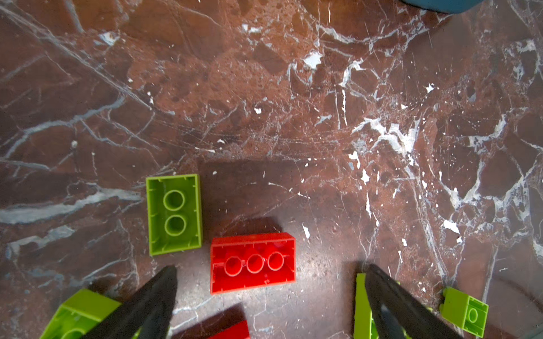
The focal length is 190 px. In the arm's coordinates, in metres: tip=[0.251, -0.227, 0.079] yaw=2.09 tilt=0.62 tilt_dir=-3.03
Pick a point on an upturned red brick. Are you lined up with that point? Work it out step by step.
Upturned red brick: pixel (252, 263)
Going straight down, the gripper lands at: (249, 247)
Offset right in the image ≈ 0.003 m
Offset up in the image ≈ -0.012 m
Image right, in the arm's axes = (cos(yaw), sin(yaw)) = (cos(2.09), sin(2.09)) = (-0.496, 0.868)
Image up, in the arm's axes = (-sin(yaw), cos(yaw)) = (-0.868, -0.496)
Move = offset right × image right + offset up × image up = 0.003 × (-0.496, 0.868) + (-0.012) × (-0.868, -0.496) = (0.009, 0.009) m
Goal = tip + move = (0.251, -0.227) + (0.009, 0.009) = (0.260, -0.218) m
Distance to move = √(0.009² + 0.009²) = 0.013 m
Lined up (within 0.02 m)? 0.013 < 0.02, so yes
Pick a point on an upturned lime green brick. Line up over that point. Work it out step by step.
Upturned lime green brick: pixel (174, 214)
Going straight down, the gripper lands at: (249, 247)
Offset right in the image ≈ -0.054 m
Offset up in the image ≈ 0.025 m
Image right, in the arm's axes = (cos(yaw), sin(yaw)) = (cos(2.09), sin(2.09)) = (-0.496, 0.868)
Image up, in the arm's axes = (-sin(yaw), cos(yaw)) = (-0.868, -0.496)
Move = offset right × image right + offset up × image up = -0.054 × (-0.496, 0.868) + 0.025 × (-0.868, -0.496) = (0.005, -0.059) m
Goal = tip + move = (0.251, -0.227) + (0.005, -0.059) = (0.256, -0.286) m
Distance to move = √(0.005² + (-0.059)²) = 0.059 m
Lined up already (within 0.02 m)? 0.059 ≥ 0.02, so no
